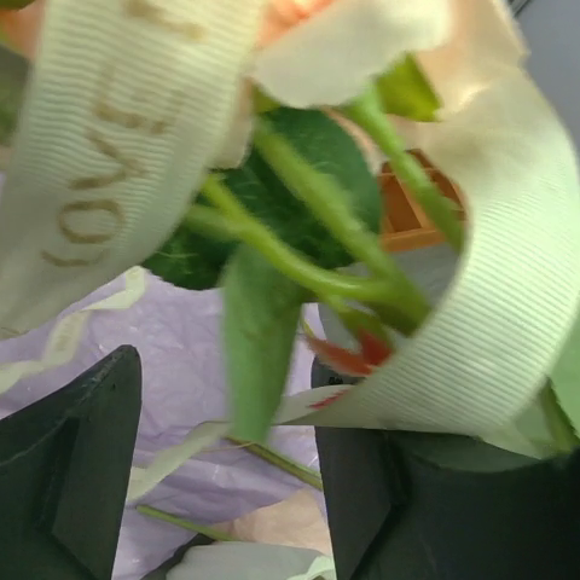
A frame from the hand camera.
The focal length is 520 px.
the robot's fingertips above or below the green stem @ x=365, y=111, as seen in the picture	Below
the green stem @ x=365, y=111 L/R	Right
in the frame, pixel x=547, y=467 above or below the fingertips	Below
